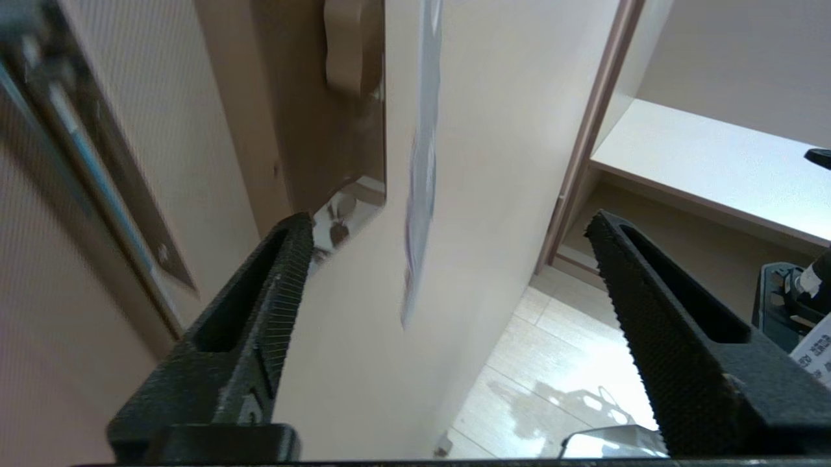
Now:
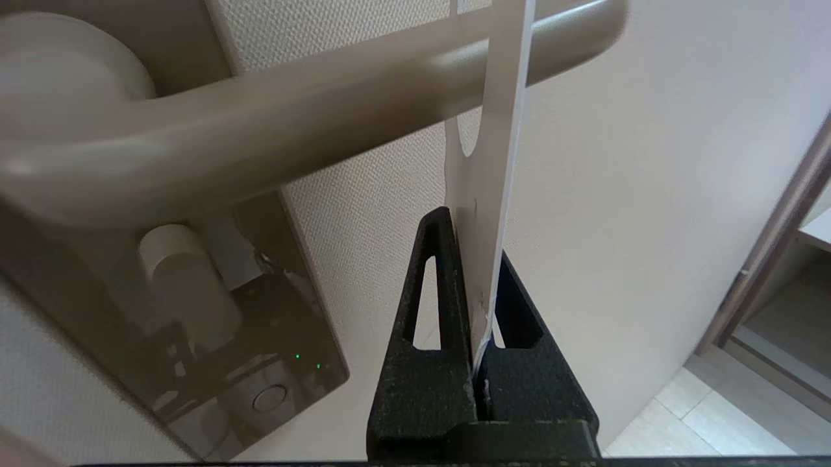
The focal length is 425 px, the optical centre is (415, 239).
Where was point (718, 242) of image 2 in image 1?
[550, 166]
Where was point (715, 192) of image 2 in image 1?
[552, 118]
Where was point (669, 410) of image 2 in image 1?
[526, 320]
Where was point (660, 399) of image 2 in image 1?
[518, 313]
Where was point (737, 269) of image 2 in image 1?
[556, 195]
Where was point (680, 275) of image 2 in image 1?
[533, 191]
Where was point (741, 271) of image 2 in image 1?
[559, 196]
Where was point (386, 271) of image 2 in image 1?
[391, 143]
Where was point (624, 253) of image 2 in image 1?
[510, 162]
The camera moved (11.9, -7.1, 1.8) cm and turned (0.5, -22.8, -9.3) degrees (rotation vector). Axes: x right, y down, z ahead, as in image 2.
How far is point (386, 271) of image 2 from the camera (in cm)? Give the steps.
In image 1: (391, 143)
Lens distortion: small
Corrected for the turn = (391, 143) rotated by (-0.5, 22.8, 9.3) degrees = (582, 152)
Parallax in x = 582 - 386 = 196 px
Pixels from centre = 582 - 415 = 167 px
Depth = (focal length * move right - pixels from centre * move ahead) / parallax = (425 * 11.9 - 167 * 1.8) / 196 = (5057.5 - 300.6) / 196 = 4756.9 / 196 = 24.3 cm
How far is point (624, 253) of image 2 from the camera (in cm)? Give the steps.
In image 1: (510, 162)
Lens distortion: small
Corrected for the turn = (510, 162) rotated by (-0.5, 22.8, 9.3) degrees = (730, 186)
Parallax in x = 730 - 624 = 106 px
Pixels from centre = 730 - 415 = 315 px
Depth = (focal length * move right - pixels from centre * move ahead) / parallax = (425 * 11.9 - 315 * 1.8) / 106 = (5057.5 - 567) / 106 = 4490.5 / 106 = 42.4 cm
